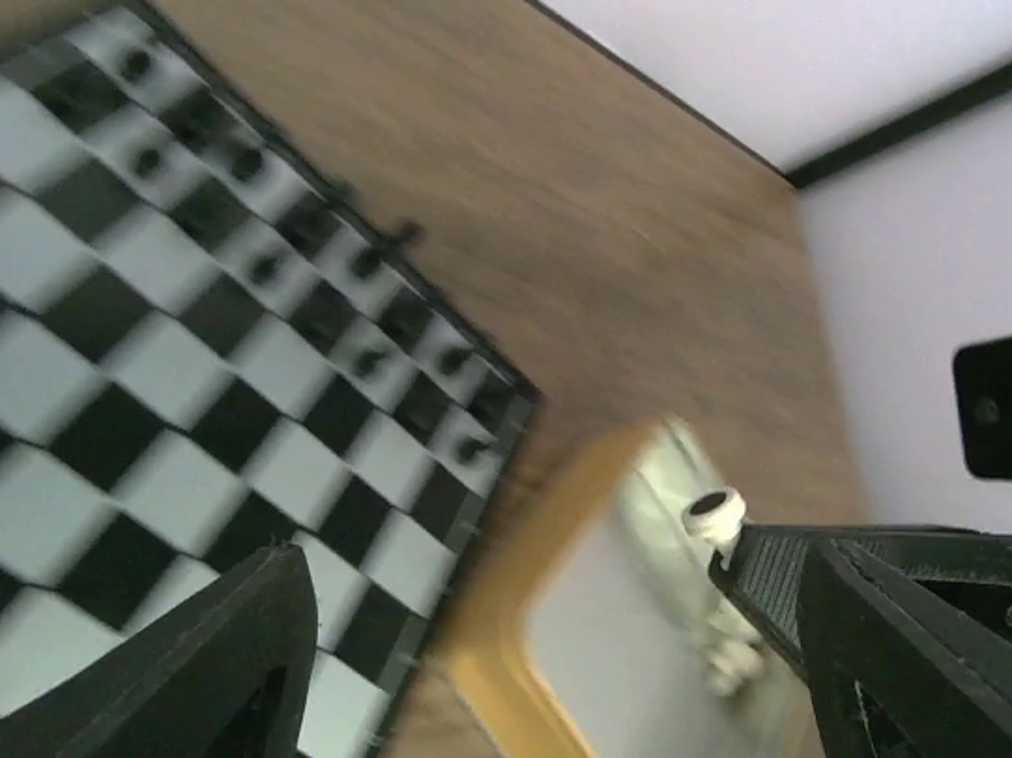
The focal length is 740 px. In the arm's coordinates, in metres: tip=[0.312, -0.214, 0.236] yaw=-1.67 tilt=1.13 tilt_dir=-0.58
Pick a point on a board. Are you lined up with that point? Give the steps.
Board: pixel (206, 369)
Where the gripper would land if lowered straight down: (97, 664)
Offset right in the image ≈ 0.011 m
Offset up in the image ≈ 0.104 m
Image right, in the arm's axes = (cos(yaw), sin(yaw)) = (cos(-1.67), sin(-1.67)) = (-0.099, -0.995)
Image up, in the arm's axes = (-sin(yaw), cos(yaw)) = (0.995, -0.099)
Move = offset right × image right + offset up × image up = 0.011 × (-0.099, -0.995) + 0.104 × (0.995, -0.099) = (0.102, -0.021) m
New position = tip + move = (0.312, -0.214) + (0.102, -0.021) = (0.414, -0.235) m
Distance to move = √(0.102² + (-0.021)²) = 0.104 m
Lined up (within 0.02 m)? 0.104 ≥ 0.02, so no
